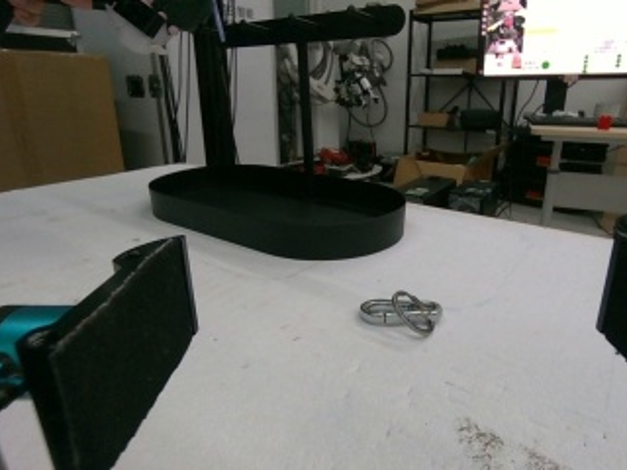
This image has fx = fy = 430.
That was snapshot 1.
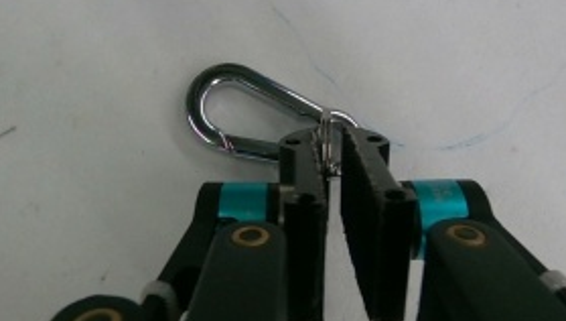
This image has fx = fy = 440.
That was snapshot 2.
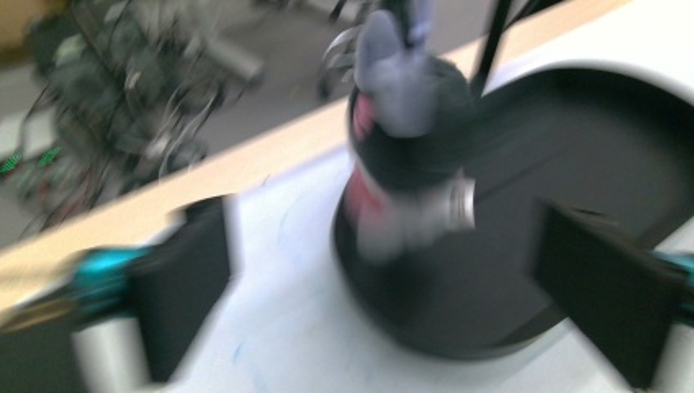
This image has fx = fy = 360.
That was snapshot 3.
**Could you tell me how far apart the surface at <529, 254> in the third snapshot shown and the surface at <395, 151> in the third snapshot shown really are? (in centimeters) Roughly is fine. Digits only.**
13

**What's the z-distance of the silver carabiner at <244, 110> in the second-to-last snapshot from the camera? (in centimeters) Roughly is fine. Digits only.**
12

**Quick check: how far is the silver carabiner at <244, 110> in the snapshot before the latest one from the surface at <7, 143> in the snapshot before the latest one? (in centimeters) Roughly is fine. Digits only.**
6

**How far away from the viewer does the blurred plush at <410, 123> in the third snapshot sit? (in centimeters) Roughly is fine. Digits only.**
15

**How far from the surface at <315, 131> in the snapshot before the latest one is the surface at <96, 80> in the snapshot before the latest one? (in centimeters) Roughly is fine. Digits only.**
6

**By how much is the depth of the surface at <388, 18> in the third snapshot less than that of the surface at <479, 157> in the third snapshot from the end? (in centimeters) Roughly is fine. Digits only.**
244

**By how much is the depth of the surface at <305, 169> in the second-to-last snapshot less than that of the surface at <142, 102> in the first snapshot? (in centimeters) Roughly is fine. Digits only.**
224

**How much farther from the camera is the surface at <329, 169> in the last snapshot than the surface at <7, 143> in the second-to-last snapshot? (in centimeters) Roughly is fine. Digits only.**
18

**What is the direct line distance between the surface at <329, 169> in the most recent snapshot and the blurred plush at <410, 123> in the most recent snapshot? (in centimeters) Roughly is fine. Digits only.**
15

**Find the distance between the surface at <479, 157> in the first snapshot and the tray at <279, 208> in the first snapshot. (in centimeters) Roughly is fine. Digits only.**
239

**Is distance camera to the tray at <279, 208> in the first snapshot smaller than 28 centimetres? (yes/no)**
no

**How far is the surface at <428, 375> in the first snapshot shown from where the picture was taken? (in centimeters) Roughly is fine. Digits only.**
21

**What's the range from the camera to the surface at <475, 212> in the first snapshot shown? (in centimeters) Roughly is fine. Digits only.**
175

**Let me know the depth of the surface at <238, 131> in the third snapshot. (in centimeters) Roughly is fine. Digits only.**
133

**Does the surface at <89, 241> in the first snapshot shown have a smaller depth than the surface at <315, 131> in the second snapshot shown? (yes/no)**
no

